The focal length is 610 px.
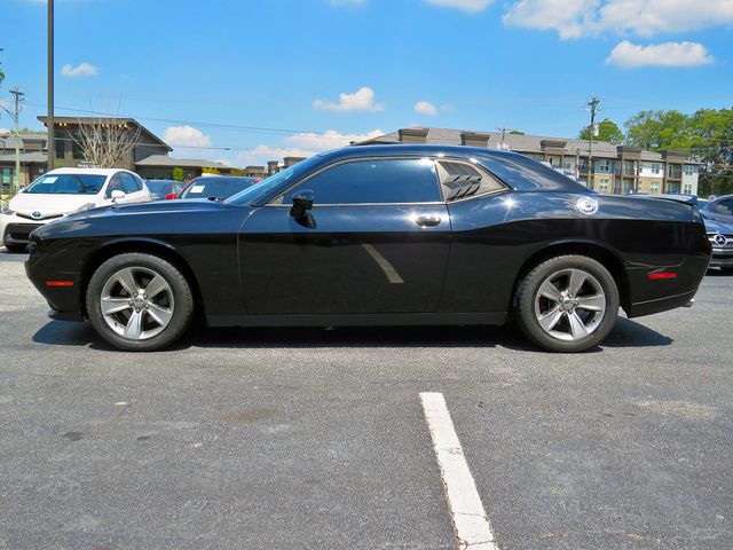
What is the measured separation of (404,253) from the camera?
4418 mm

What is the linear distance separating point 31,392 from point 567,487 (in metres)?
3.08

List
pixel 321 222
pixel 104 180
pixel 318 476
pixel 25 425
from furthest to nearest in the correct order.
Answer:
pixel 104 180 > pixel 321 222 > pixel 25 425 > pixel 318 476

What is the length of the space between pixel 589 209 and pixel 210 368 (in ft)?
9.80

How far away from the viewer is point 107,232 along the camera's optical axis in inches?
175

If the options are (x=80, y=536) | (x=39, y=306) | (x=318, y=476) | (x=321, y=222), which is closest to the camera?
(x=80, y=536)

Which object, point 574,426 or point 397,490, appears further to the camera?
point 574,426

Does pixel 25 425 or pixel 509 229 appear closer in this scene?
pixel 25 425

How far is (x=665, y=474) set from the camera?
2719 millimetres

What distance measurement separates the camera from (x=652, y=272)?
4.70 metres

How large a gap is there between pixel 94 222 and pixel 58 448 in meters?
2.02

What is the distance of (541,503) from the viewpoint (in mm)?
2455

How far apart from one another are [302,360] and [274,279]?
0.62m

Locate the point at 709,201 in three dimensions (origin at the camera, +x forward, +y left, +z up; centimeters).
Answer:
(1264, -708, 152)

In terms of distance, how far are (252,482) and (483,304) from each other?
2495mm

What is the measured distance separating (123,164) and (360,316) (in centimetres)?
5865

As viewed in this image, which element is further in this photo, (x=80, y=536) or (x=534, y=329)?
(x=534, y=329)

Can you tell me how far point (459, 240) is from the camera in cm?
444

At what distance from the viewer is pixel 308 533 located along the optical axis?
7.34 feet

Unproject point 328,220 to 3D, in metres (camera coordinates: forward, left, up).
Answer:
(4.41, 0.28, 0.39)

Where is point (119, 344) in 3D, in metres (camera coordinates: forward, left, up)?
(4.53, 1.82, -0.51)

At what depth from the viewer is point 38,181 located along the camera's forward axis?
40.2 ft

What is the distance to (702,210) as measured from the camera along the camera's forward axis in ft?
39.3
